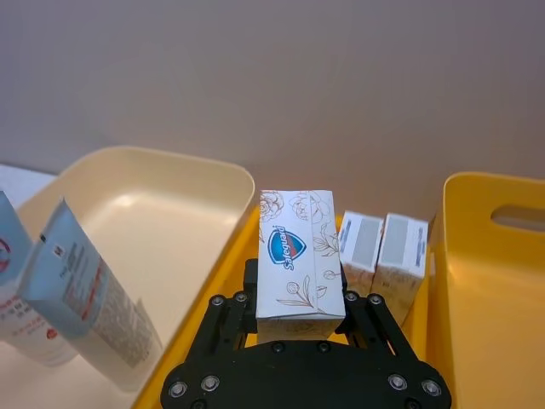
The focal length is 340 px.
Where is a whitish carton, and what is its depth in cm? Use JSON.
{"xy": [299, 259], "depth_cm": 14.4}
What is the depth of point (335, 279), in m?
0.142
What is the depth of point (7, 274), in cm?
25.3
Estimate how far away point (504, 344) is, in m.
0.315
